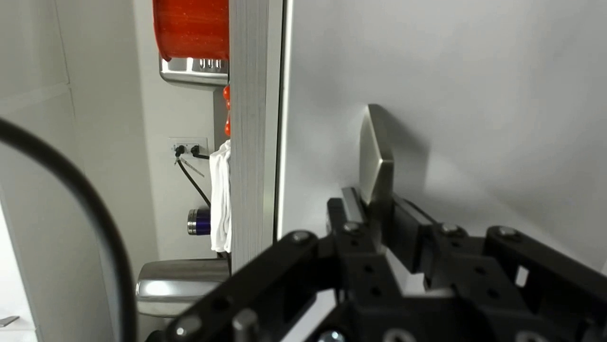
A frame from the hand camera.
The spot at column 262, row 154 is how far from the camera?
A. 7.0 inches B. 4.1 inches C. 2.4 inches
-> A. 7.0 inches
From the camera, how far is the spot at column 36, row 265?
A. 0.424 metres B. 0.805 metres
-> B. 0.805 metres
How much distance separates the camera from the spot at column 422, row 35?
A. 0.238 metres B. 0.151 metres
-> B. 0.151 metres
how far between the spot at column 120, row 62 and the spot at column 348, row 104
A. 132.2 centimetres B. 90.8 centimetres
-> B. 90.8 centimetres
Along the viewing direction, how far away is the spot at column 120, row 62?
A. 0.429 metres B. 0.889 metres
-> B. 0.889 metres
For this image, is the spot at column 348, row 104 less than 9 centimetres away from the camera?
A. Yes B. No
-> B. No
